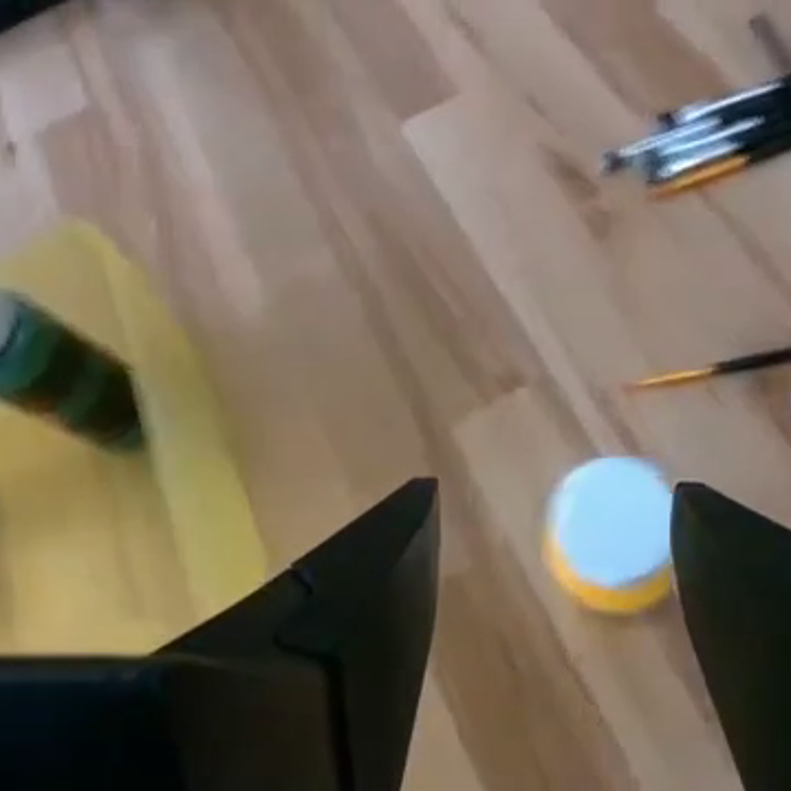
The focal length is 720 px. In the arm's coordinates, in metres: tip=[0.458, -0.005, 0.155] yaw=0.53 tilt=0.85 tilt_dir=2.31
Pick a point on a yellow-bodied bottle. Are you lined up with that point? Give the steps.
Yellow-bodied bottle: pixel (611, 532)
Spot straight below the gripper: (597, 590)
Error right in the image ~ 0.004 m
Error up in the image ~ 0.011 m
Image right, in the arm's axes = (cos(yaw), sin(yaw)) = (cos(0.53), sin(0.53)) = (0.863, 0.506)
Image up, in the arm's axes = (-sin(yaw), cos(yaw)) = (-0.506, 0.863)
Move = error right * image right + error up * image up = 0.004 * (0.863, 0.506) + 0.011 * (-0.506, 0.863) = (-0.002, 0.012) m
Goal = tip + move = (0.458, -0.005) + (-0.002, 0.012) = (0.456, 0.007) m
Distance to move = sqrt((-0.002)**2 + 0.012**2) = 0.012 m
Lined up (within 0.02 m)? 0.012 < 0.02, so yes
